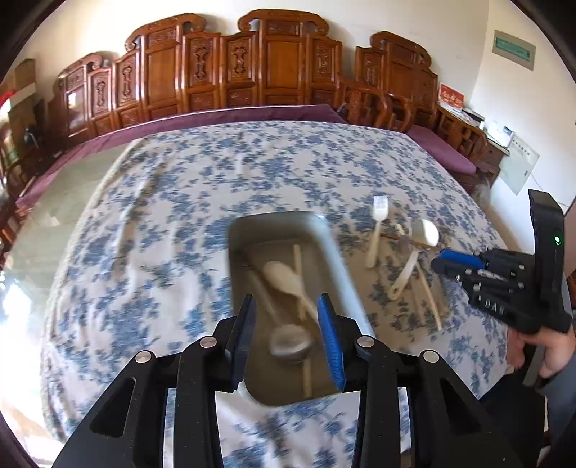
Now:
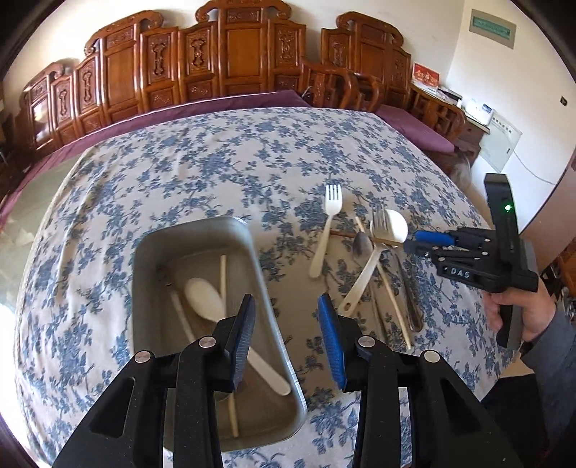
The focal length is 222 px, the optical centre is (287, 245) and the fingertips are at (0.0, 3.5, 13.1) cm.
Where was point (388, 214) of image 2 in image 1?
[423, 223]
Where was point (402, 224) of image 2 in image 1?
[434, 232]
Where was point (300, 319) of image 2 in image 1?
[363, 298]
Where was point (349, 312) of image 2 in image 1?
[396, 296]
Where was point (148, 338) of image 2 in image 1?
[234, 309]
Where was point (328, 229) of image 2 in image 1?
[378, 231]
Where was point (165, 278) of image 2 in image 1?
[243, 260]
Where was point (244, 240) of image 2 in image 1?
[319, 232]
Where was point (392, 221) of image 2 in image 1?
[426, 230]
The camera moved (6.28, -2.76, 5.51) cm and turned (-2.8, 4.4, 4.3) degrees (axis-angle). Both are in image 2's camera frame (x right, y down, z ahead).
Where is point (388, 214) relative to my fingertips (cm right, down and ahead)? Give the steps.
Match in image 1: (423, 223)
Lens distortion: too large to triangulate
Depth ≈ 29.6 cm
Right of the camera ≈ 14.6 cm
Down from the camera ≈ -4.5 cm
Offset = (right, down, depth) - fingertips = (14.6, -4.5, 29.6) - (0.0, 3.5, 13.1) = (14.6, -8.0, 16.5) cm
If I closed now, would that point be between the fingertips? no
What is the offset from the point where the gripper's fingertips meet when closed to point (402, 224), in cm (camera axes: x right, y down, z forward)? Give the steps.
Match in image 1: (434, 232)
Lens distortion: too large to triangulate
Depth ≈ 28.5 cm
Right of the camera ≈ 16.4 cm
Down from the camera ≈ -3.0 cm
Offset = (right, down, depth) - fingertips = (16.4, -3.0, 28.5) - (0.0, 3.5, 13.1) = (16.4, -6.5, 15.4) cm
If I closed now, would that point be between the fingertips? no
